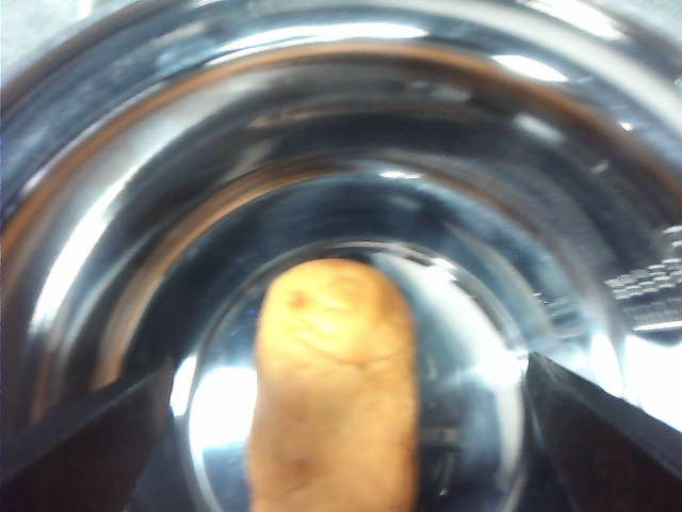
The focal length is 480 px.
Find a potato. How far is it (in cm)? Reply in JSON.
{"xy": [333, 445], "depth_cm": 12.9}
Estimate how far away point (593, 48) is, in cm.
11.0
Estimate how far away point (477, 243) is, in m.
0.17
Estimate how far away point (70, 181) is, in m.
0.13
